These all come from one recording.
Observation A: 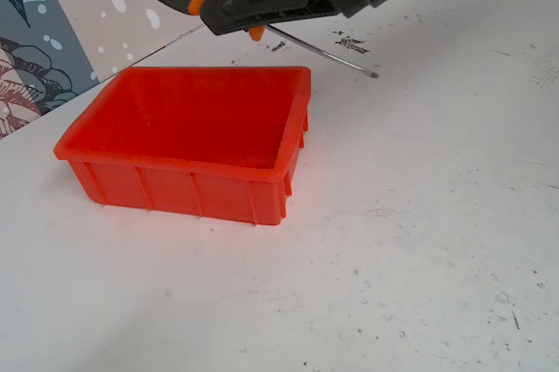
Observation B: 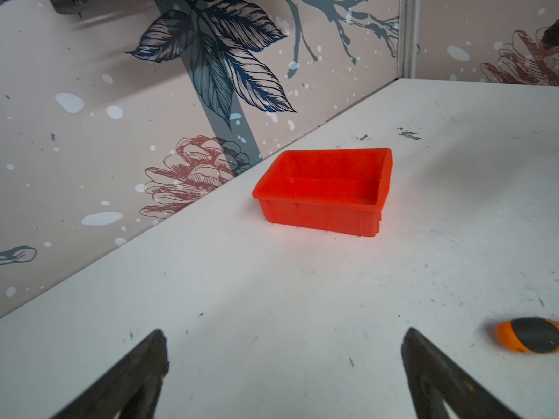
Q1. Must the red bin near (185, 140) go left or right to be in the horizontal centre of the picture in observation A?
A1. right

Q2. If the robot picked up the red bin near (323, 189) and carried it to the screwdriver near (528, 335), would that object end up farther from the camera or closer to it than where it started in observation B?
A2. closer

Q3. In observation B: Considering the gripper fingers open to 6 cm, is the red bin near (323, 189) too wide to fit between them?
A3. yes

